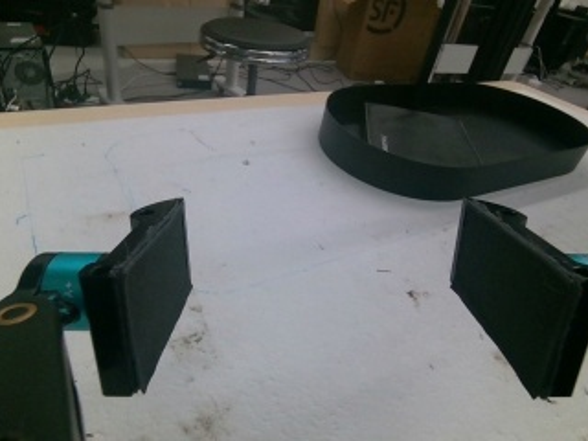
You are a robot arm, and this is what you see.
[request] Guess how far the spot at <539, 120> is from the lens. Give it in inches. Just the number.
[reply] 17.8
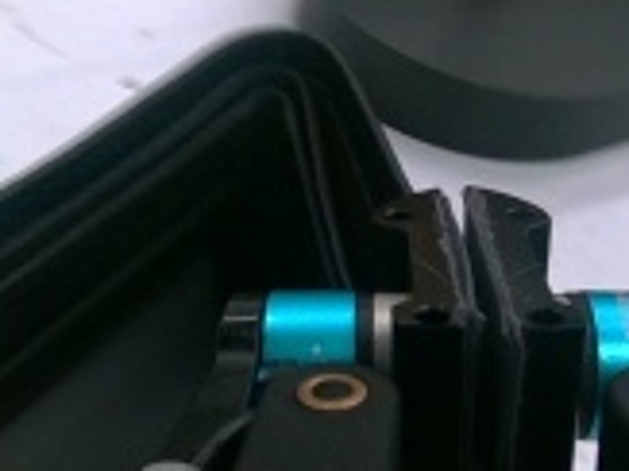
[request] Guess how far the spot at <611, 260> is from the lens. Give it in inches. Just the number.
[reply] 10.9
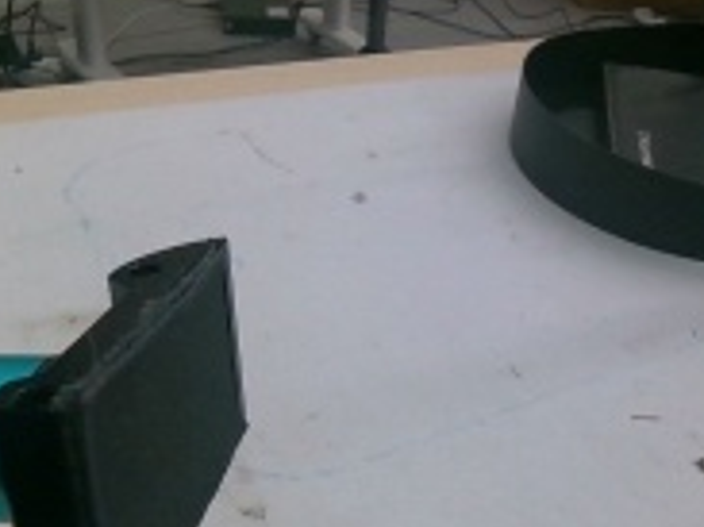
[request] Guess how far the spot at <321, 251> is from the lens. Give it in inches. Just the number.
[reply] 11.0
